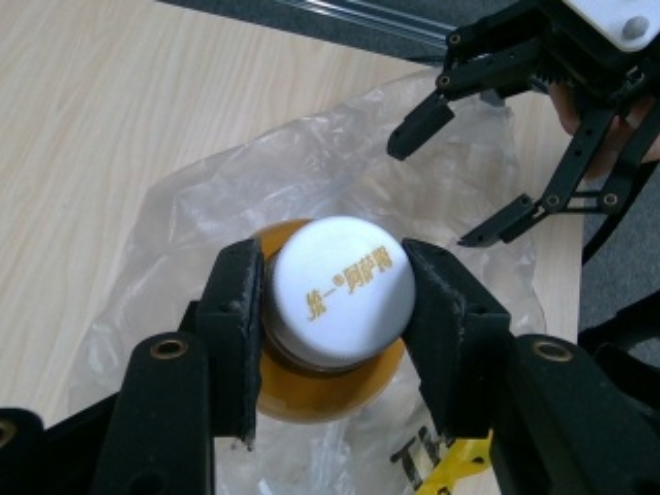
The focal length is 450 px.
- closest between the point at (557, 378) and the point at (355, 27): The point at (557, 378)
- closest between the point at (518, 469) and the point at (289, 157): The point at (518, 469)
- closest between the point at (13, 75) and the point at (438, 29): The point at (13, 75)
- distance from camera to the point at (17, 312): 290 mm
